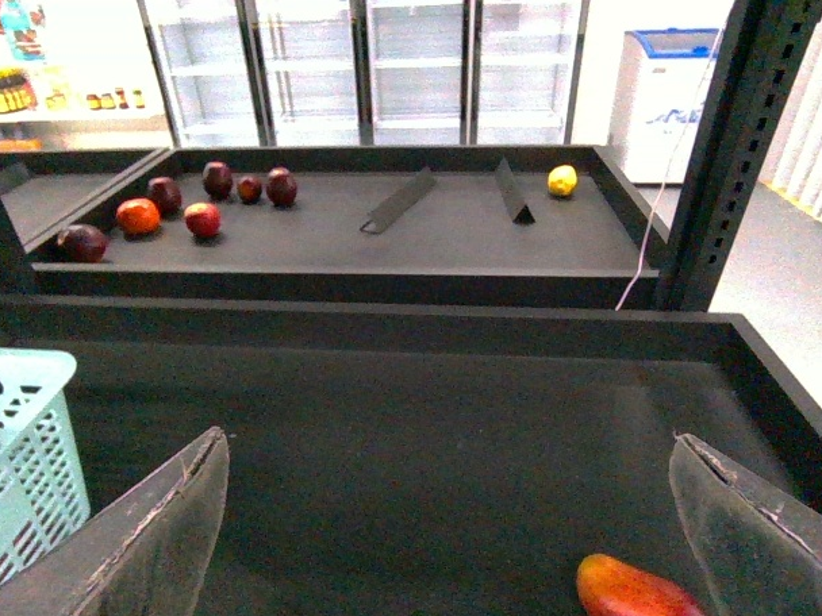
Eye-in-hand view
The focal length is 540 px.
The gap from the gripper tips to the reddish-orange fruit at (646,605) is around 43.5 cm.
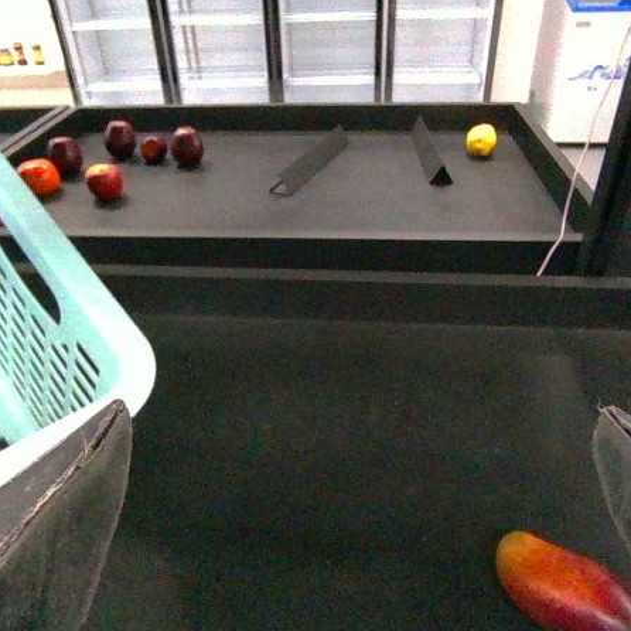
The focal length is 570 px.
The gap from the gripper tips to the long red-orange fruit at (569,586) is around 43.4 cm.
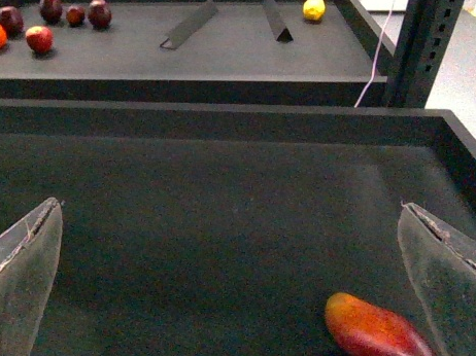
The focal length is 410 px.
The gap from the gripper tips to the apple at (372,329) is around 43.6 cm.
